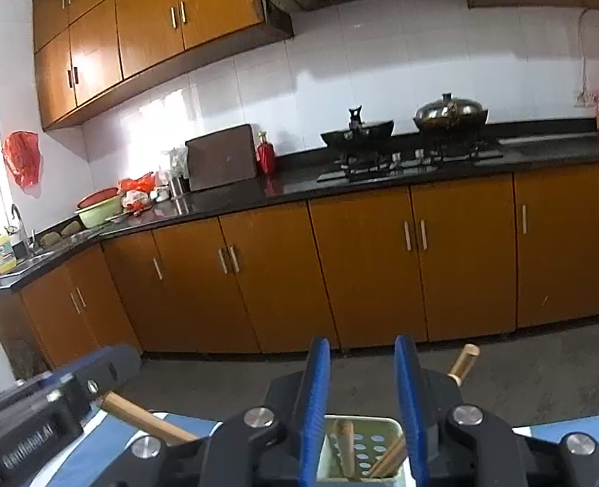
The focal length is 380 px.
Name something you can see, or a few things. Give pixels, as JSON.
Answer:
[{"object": "thicker stick", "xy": [145, 417]}]

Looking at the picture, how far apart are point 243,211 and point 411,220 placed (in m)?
0.64

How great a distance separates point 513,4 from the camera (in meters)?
1.32

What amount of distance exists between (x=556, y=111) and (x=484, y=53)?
0.47 m

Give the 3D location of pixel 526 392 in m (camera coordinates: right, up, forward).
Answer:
(0.790, -0.534, 1.074)

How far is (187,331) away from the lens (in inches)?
70.52

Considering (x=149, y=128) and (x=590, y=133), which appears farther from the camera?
(x=149, y=128)

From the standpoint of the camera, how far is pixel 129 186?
211.1 cm

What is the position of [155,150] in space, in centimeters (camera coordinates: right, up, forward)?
(-90.3, 56.8, 214.9)

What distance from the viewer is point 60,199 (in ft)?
6.86

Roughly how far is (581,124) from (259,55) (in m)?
1.70

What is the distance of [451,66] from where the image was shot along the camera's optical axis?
5.086 feet

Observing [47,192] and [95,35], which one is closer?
[95,35]

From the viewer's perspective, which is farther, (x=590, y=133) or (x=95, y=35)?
(x=95, y=35)

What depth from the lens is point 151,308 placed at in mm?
1804

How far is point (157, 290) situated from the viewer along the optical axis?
174.0 cm

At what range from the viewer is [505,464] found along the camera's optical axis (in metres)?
0.06

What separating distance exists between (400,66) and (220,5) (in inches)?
35.28
